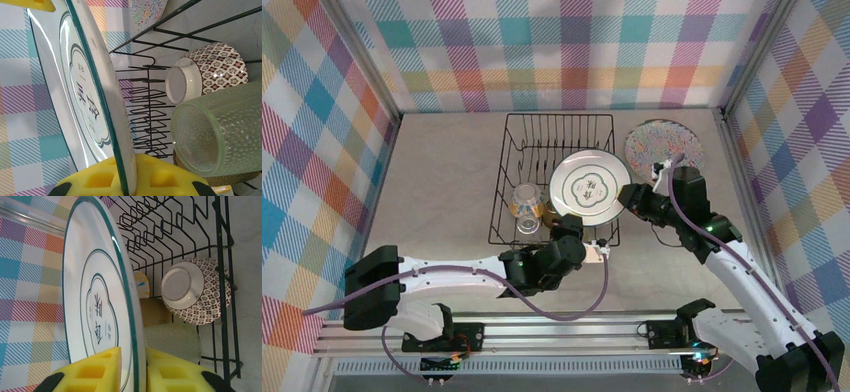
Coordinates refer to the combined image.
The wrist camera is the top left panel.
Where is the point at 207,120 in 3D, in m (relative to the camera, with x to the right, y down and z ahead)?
(0.052, 0.016, 0.118)

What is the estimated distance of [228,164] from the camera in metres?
0.111

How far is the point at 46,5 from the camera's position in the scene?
0.328 feet

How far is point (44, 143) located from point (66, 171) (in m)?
0.132

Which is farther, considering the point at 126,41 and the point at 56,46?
the point at 126,41

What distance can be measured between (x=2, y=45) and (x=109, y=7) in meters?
0.373

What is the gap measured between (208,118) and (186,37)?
0.162 meters

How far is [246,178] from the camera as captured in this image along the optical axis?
0.195 meters

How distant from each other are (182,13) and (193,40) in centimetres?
6.6

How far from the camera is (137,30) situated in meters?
0.564

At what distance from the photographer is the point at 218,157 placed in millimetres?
111

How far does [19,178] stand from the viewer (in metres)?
0.571

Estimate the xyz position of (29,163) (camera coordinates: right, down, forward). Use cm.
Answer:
(-34.1, 21.8, 57.8)

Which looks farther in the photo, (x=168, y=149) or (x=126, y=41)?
(x=168, y=149)

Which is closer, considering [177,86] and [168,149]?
[177,86]

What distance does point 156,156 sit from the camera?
1.637 feet

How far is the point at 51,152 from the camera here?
59.9 cm
